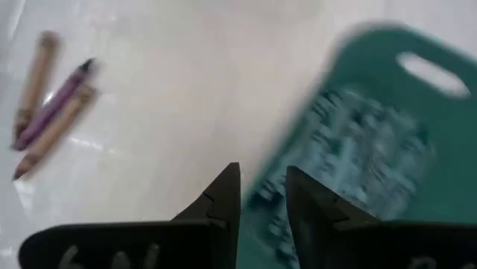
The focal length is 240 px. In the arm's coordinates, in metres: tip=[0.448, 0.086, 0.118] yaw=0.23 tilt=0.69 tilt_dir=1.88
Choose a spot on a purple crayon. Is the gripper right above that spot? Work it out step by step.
Purple crayon: pixel (50, 109)
Spot straight below the gripper: (261, 190)
Gap right in the picture ≈ -0.168 m
Gap up in the picture ≈ 0.063 m
Picture right, in the arm's axes = (cos(yaw), sin(yaw)) = (cos(0.23), sin(0.23)) = (0.974, 0.228)
Picture up, in the arm's axes = (-sin(yaw), cos(yaw)) = (-0.228, 0.974)
Move = gap right · picture right + gap up · picture up = -0.168 · (0.974, 0.228) + 0.063 · (-0.228, 0.974) = (-0.178, 0.023) m
Target = tip + move = (0.448, 0.086) + (-0.178, 0.023) = (0.270, 0.109) m
Distance to move = √((-0.178)² + 0.023²) = 0.179 m
Lined up (within 0.02 m)? 0.179 ≥ 0.02, so no
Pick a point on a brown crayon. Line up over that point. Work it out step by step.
Brown crayon: pixel (43, 143)
Spot straight below the gripper: (261, 190)
Gap right in the picture ≈ -0.171 m
Gap up in the picture ≈ 0.037 m
Picture right, in the arm's axes = (cos(yaw), sin(yaw)) = (cos(0.23), sin(0.23)) = (0.974, 0.228)
Picture up, in the arm's axes = (-sin(yaw), cos(yaw)) = (-0.228, 0.974)
Move = gap right · picture right + gap up · picture up = -0.171 · (0.974, 0.228) + 0.037 · (-0.228, 0.974) = (-0.175, -0.003) m
Target = tip + move = (0.448, 0.086) + (-0.175, -0.003) = (0.273, 0.083) m
Distance to move = √((-0.175)² + (-0.003)²) = 0.175 m
Lined up already (within 0.02 m)? 0.175 ≥ 0.02, so no
